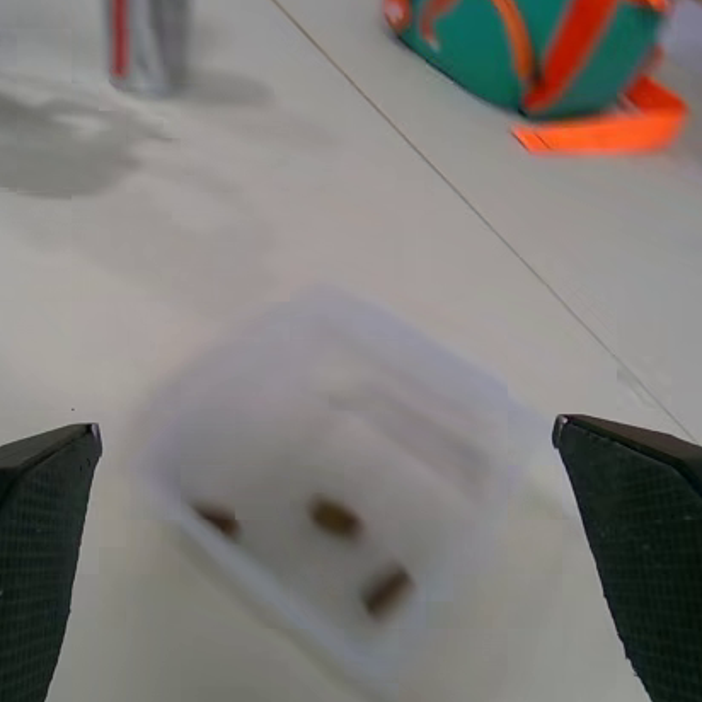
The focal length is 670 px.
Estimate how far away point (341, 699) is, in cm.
19.2
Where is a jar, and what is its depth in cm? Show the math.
Position in the image: (149, 26)
Endpoints: (108, 35), (188, 35)
Size in pixels = 188 - 108 = 80 px
True size ≈ 4.9 cm
Distance from the camera = focal length × true size / size in pixels = 670 × 4.9 / 80 = 41.0 cm
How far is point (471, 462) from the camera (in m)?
0.266
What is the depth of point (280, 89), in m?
0.474
